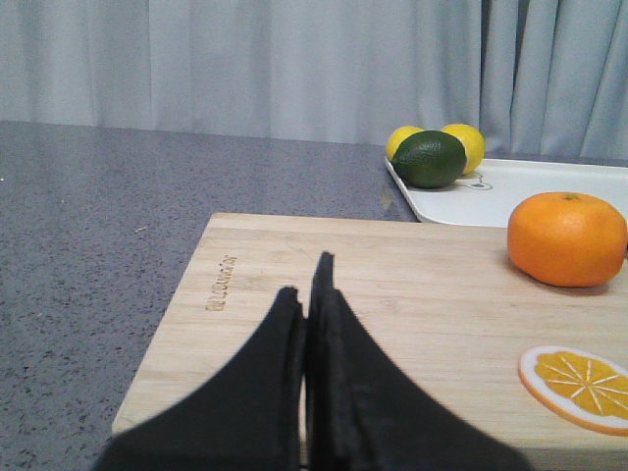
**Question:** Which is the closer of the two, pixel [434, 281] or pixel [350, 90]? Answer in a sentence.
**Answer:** Pixel [434, 281] is closer.

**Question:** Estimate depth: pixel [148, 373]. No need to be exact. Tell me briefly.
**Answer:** About 9 in from the camera.

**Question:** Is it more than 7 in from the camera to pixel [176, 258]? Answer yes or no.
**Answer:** yes

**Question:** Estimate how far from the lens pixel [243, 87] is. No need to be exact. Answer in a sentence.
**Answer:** The depth is 29 in.

